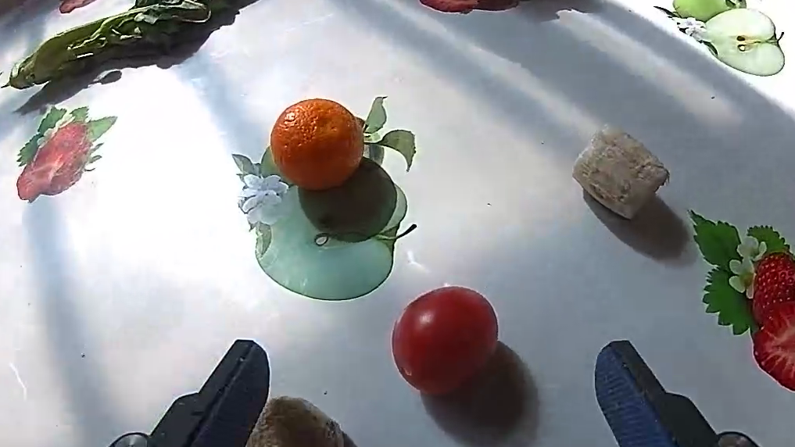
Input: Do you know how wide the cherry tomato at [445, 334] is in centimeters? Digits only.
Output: 3.1
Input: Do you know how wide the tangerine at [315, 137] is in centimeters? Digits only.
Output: 3.5
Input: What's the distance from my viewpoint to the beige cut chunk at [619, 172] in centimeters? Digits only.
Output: 15.8
